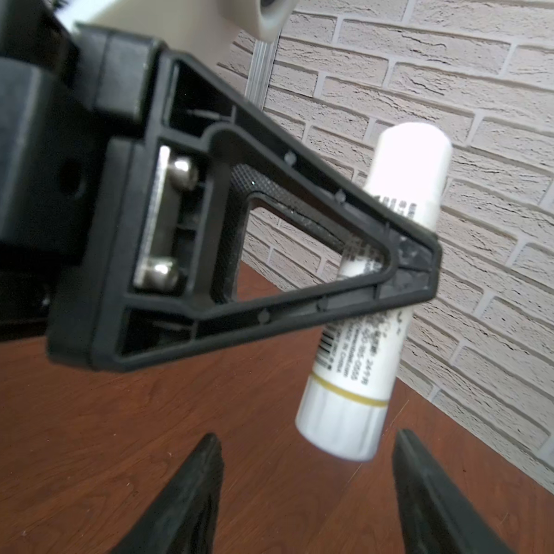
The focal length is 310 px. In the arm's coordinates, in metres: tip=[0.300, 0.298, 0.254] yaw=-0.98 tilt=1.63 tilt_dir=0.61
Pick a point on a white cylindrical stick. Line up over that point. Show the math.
White cylindrical stick: pixel (364, 383)
Where the gripper would land: (303, 448)
Error right in the picture: about 0.010 m
Error up in the picture: about -0.001 m
Picture right, in the arm's axes = (cos(yaw), sin(yaw)) = (cos(-0.98), sin(-0.98)) = (0.557, -0.830)
Picture up, in the arm's axes = (-sin(yaw), cos(yaw)) = (0.830, 0.557)
Move = error right * picture right + error up * picture up = 0.010 * (0.557, -0.830) + (-0.001) * (0.830, 0.557) = (0.005, -0.009) m
Goal = tip + move = (0.300, 0.298) + (0.005, -0.009) = (0.305, 0.289) m
Distance to move = sqrt(0.005^2 + (-0.009)^2) = 0.010 m
Already lined up (within 0.02 m)? 0.010 < 0.02, so yes
